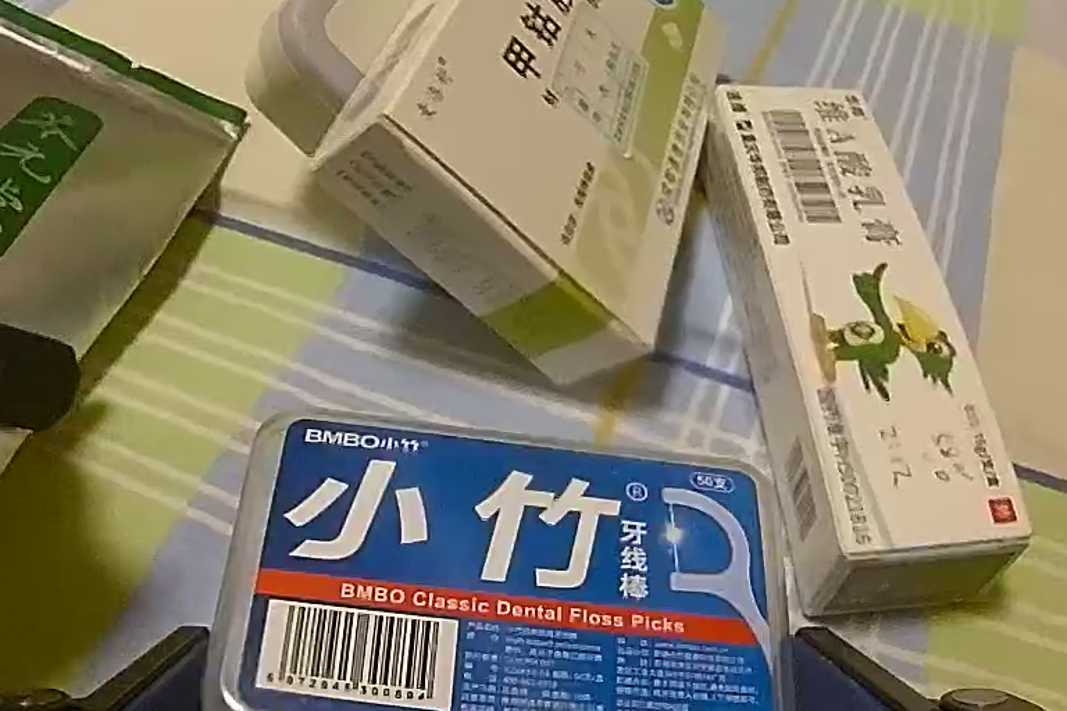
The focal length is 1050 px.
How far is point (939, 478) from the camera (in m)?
0.17
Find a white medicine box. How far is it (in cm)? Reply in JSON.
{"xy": [521, 129], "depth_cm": 19.5}
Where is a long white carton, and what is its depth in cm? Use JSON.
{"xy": [869, 352], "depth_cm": 19.1}
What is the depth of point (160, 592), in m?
0.19
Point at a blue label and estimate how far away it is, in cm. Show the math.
Location: (507, 601)
Endpoints: (260, 561), (770, 621)
Size in pixels = √((770 - 260)² + (621 - 561)²) = 514 px
Physical size ≈ 6.7 cm
Depth = focal length × physical size / size in pixels = 1050 × 6.7 / 514 = 13.7 cm
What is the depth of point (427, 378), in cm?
22.0
